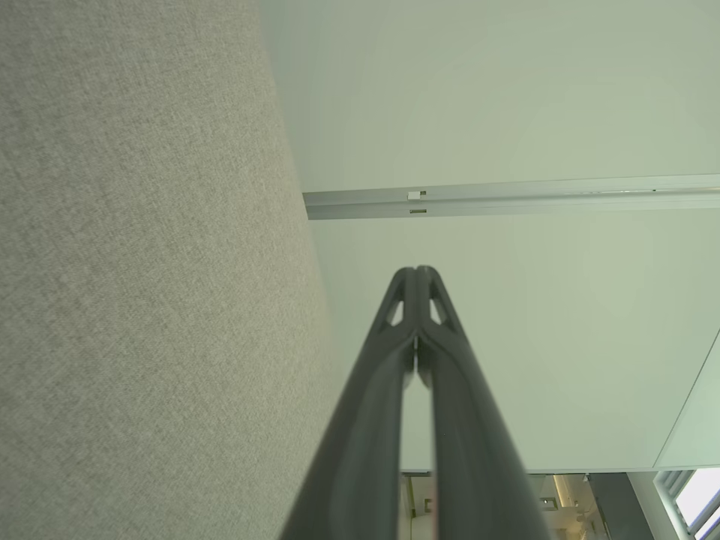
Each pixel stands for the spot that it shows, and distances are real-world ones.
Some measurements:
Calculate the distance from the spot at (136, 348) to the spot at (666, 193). Estimated: 787 millimetres.
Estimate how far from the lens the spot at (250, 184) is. Its depth is about 300 millimetres.
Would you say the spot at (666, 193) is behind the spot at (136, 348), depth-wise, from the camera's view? Yes
